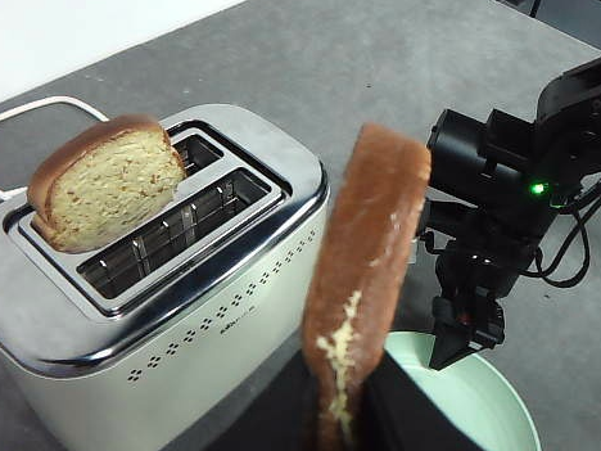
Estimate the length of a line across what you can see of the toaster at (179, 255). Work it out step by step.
Real size ~ 25.0 cm
Edges: (13, 371), (319, 159)
Size in the image = sqrt((319 - 13)**2 + (371 - 159)**2) = 372 px
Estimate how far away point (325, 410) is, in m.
0.096
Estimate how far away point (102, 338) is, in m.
0.340
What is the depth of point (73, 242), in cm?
38.6
